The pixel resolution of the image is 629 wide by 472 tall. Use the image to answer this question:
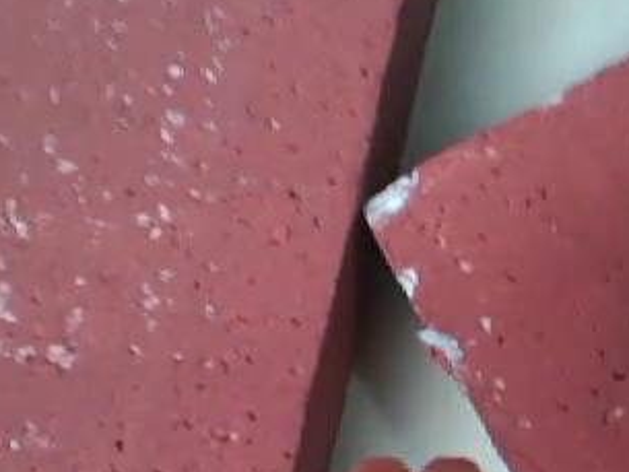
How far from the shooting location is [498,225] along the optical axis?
0.177 metres

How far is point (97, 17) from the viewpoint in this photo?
0.199 meters

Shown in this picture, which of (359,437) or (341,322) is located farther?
(359,437)

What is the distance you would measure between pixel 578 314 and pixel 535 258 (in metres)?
0.012

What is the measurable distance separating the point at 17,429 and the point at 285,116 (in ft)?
0.250

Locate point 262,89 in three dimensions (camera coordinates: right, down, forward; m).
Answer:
(-0.009, -0.027, 0.192)

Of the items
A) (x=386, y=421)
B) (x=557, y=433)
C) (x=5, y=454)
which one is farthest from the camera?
(x=386, y=421)

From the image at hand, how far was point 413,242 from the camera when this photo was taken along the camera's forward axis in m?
0.182

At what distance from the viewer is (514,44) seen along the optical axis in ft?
0.765

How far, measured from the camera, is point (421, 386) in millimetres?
232

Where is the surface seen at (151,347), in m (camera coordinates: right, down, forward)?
(-0.030, 0.021, 0.191)

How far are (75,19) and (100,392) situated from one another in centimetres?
7.1

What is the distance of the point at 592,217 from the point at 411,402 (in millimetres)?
77

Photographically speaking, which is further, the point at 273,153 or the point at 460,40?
the point at 460,40

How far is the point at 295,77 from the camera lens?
191 mm

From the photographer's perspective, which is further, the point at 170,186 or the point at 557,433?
the point at 170,186

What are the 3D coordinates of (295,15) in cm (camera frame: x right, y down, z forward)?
(-0.3, -4.1, 19.2)

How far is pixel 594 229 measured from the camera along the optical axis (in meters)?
0.172

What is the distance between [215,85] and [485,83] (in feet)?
0.232

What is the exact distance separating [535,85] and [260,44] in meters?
0.072

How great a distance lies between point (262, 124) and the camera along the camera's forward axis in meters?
0.191

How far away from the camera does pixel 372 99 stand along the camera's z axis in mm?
188

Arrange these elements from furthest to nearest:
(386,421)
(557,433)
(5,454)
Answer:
1. (386,421)
2. (5,454)
3. (557,433)
